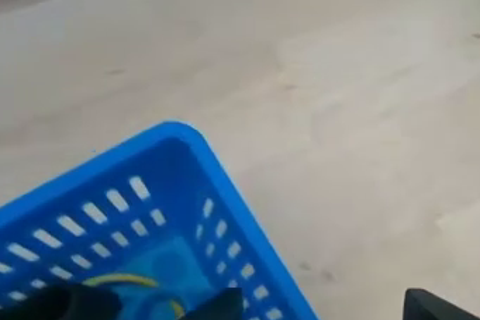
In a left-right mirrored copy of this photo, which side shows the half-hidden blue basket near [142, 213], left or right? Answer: right
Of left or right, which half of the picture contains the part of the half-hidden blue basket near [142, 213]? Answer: left
